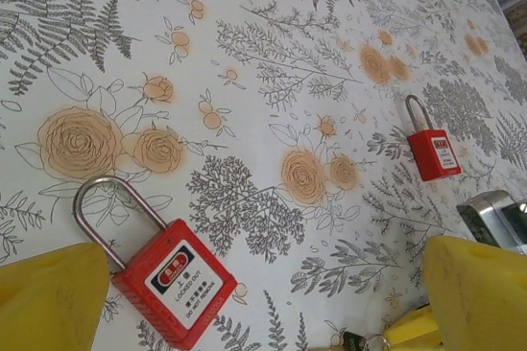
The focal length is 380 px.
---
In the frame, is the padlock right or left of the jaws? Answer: left
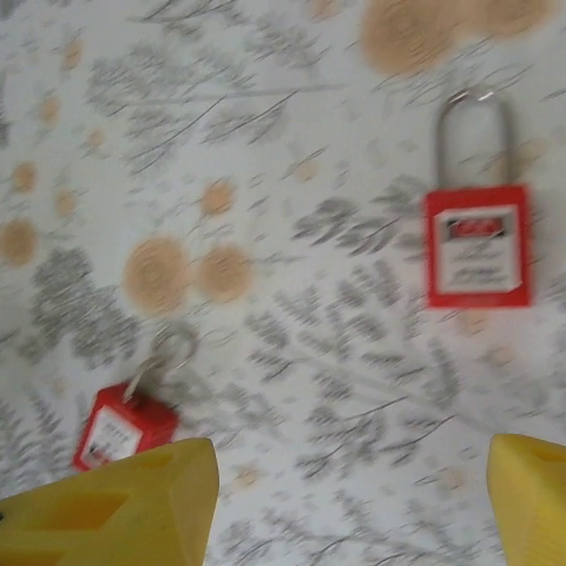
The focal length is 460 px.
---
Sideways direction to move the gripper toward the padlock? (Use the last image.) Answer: right
